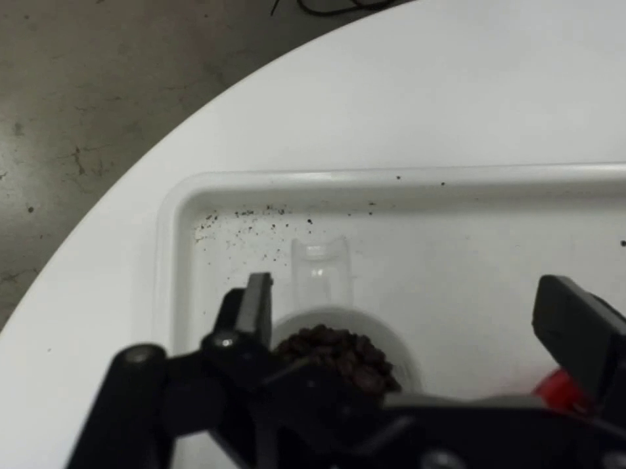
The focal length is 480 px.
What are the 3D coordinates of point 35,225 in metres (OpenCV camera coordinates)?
(-0.656, -0.022, 1.137)

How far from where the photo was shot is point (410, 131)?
326mm

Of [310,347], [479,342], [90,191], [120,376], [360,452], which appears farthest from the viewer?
[90,191]

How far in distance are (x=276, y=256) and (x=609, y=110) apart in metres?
0.242

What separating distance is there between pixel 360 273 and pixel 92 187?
102.6 centimetres

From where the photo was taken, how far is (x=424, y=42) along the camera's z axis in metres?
0.341

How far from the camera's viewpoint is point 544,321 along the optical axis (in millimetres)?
156

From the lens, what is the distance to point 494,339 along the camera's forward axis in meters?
0.290

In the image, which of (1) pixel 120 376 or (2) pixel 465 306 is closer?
(1) pixel 120 376

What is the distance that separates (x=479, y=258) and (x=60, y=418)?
0.275 m

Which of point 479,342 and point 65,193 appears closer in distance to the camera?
point 479,342

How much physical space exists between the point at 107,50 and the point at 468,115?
3.890 feet

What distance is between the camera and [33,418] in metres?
0.292

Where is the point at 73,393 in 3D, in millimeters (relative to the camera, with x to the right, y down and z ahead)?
(-147, 98, 295)

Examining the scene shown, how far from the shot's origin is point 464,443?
0.085m

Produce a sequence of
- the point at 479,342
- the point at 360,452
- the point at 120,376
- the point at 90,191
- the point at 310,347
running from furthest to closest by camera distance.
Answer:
1. the point at 90,191
2. the point at 479,342
3. the point at 310,347
4. the point at 120,376
5. the point at 360,452

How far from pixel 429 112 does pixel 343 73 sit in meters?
0.066

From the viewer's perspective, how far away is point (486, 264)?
30.0cm

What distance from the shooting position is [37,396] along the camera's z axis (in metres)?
0.295

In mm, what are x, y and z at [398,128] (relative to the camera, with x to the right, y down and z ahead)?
(58, -72, 327)

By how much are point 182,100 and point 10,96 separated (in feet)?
1.478

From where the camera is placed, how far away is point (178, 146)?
13.02 inches
